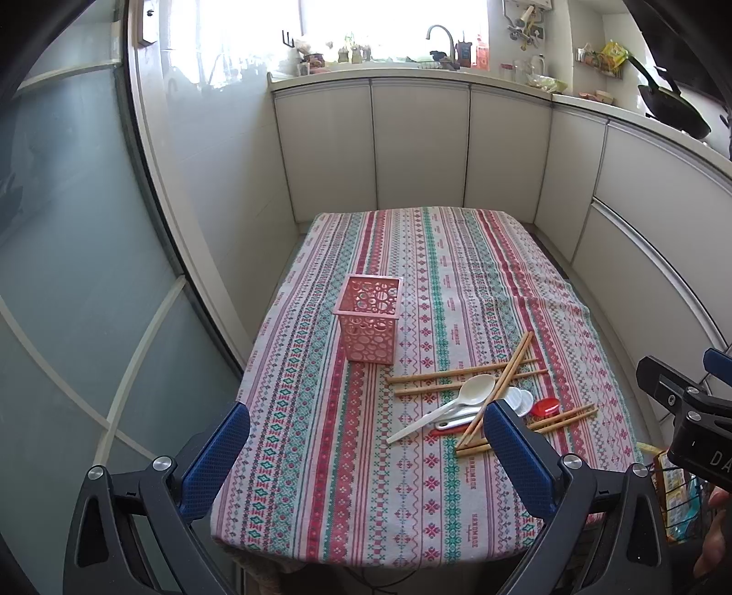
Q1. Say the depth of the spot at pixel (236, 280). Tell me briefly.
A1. 0.759 m, roughly.

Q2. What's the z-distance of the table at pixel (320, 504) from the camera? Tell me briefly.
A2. 0.263 m from the camera.

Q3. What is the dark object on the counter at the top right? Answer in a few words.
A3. A black frying pan or wok

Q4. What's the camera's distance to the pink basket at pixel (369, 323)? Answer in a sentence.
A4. The camera is 0.339 m from the pink basket at pixel (369, 323).

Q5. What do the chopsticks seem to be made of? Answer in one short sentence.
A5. They seem to be made of wood or bamboo.

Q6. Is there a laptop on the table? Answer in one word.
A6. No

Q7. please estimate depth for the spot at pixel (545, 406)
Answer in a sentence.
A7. Its depth is about 0.319 m.

